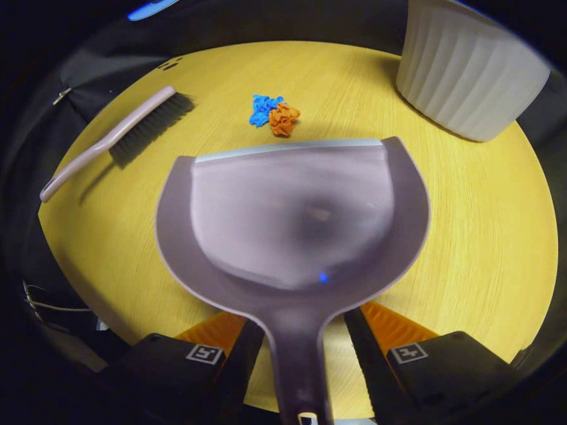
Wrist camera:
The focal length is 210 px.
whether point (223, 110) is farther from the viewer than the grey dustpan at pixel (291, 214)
yes
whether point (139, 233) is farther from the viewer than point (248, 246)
yes
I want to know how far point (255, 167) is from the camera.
18.0 centimeters
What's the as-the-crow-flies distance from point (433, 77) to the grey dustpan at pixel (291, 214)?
24.6 centimeters
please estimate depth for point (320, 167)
17.2 centimeters
